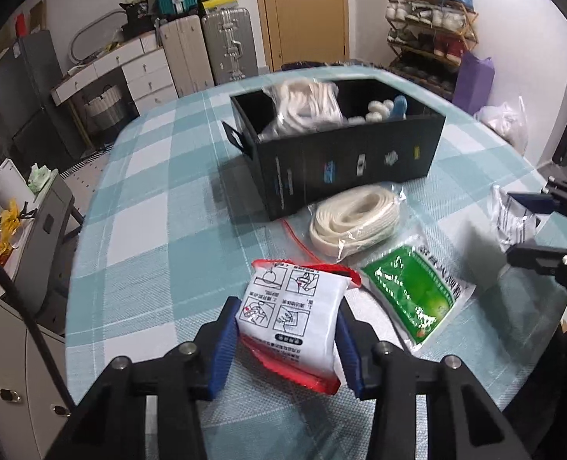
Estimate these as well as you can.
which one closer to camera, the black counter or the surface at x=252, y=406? I can't answer that: there isn't a black counter in the photo.
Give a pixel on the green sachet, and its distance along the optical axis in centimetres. x=416, y=289, 13.2 cm
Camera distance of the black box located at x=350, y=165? Roughly 17.6 cm from the viewpoint.
